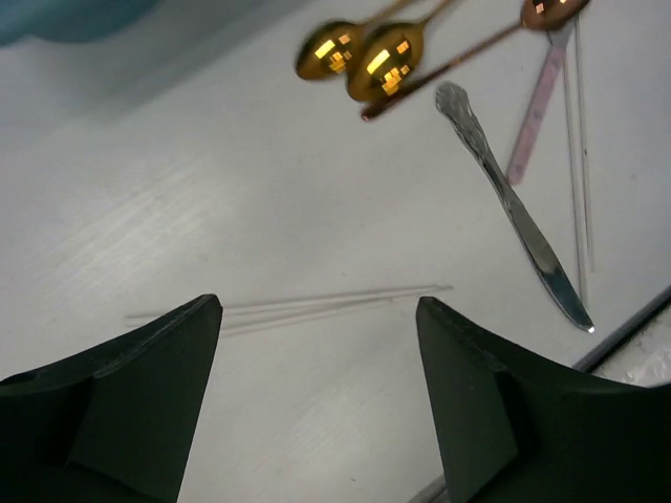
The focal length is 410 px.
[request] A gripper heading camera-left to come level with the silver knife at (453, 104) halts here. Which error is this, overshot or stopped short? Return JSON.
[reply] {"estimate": "overshot"}
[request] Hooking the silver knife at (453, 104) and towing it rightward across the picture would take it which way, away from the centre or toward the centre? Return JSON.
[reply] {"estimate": "away from the centre"}
